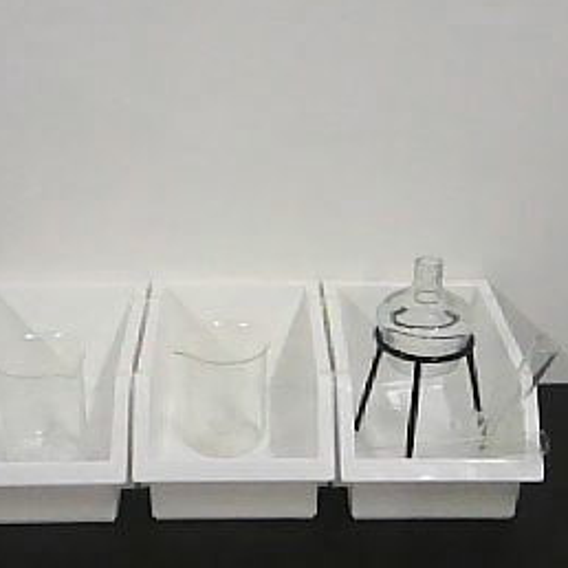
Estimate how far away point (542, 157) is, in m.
0.958
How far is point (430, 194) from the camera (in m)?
0.972
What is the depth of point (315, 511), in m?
0.850
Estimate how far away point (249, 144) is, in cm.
95.4
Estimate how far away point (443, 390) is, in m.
1.027
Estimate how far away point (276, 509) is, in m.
0.851
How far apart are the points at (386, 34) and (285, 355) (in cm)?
30.9
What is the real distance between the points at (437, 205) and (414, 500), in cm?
27.6
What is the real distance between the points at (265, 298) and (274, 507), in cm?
22.4
